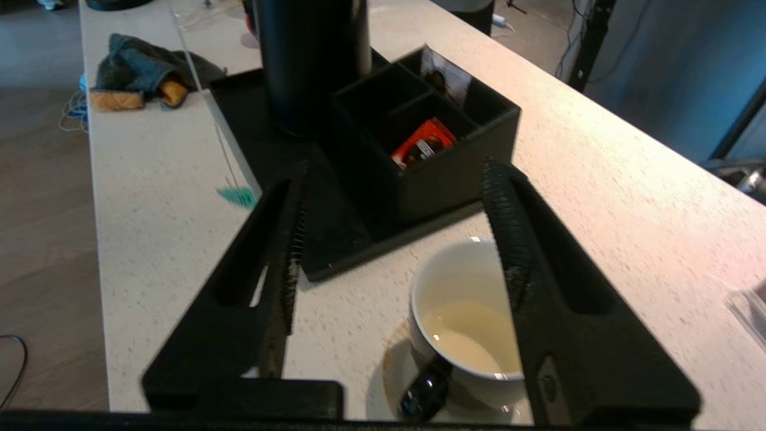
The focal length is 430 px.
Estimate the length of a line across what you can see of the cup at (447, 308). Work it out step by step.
Real size ≈ 8.8 cm
Edge pixels: (439, 251), (462, 403)
Size in the image = √((462 - 439)² + (403 - 251)²) = 154 px
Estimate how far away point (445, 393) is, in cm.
23.7
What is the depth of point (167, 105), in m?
0.582
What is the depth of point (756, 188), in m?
0.898
